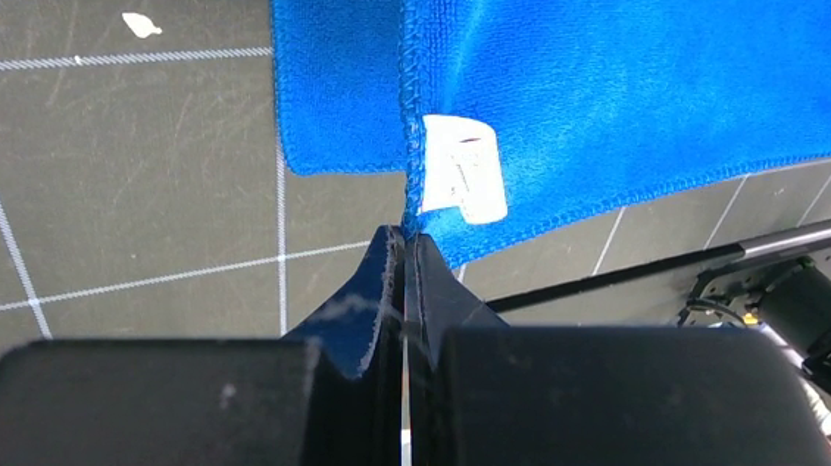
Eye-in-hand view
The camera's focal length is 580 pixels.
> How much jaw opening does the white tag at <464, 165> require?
From the image, the width of the white tag at <464, 165> is estimated at 2.0 cm.
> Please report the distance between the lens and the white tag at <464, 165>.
The white tag at <464, 165> is at a depth of 14.4 cm.
